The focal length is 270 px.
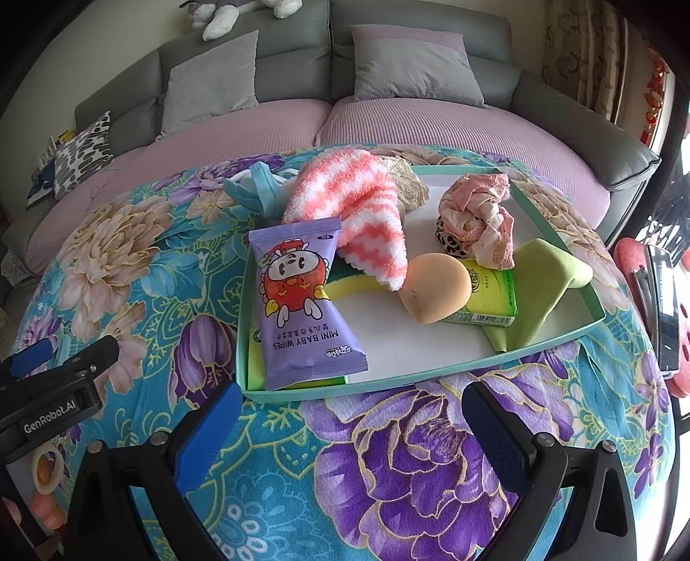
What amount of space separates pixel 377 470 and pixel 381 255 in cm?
13.6

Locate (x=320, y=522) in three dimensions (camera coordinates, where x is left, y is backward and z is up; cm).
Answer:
(1.8, -12.1, -13.3)

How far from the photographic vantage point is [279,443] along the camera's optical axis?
0.498 ft

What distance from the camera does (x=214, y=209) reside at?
30.4 centimetres

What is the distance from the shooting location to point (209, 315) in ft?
0.70

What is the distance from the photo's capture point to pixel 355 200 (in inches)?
7.33

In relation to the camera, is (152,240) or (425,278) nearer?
(425,278)

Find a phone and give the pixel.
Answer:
(661, 302)

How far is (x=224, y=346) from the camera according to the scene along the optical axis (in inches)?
7.75

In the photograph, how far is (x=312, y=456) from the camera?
0.479ft

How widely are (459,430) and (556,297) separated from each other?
0.12 meters

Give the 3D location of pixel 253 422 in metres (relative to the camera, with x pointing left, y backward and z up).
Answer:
(0.066, -0.160, -0.080)

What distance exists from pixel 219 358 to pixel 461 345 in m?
0.19

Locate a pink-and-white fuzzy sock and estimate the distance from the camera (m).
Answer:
(358, 202), 0.182 m

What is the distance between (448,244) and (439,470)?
183 mm

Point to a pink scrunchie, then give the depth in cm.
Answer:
(479,215), 17.9 cm

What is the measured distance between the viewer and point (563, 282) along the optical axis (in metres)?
0.15

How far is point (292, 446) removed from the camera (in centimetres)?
15.1

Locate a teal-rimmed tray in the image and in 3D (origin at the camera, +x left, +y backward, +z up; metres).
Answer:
[413, 380], at (-0.038, -0.152, -0.045)

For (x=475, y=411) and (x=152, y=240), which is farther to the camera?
(x=152, y=240)

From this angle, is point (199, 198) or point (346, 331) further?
point (199, 198)

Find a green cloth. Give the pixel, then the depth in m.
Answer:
[548,275], 0.156 m

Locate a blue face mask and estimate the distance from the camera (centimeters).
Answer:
[255, 190], 21.2 centimeters
